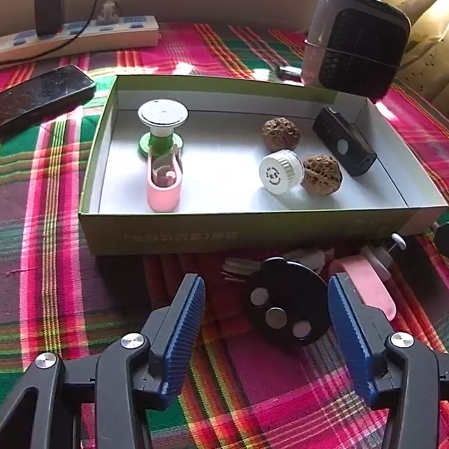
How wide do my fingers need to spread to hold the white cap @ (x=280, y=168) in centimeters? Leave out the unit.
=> 3.1
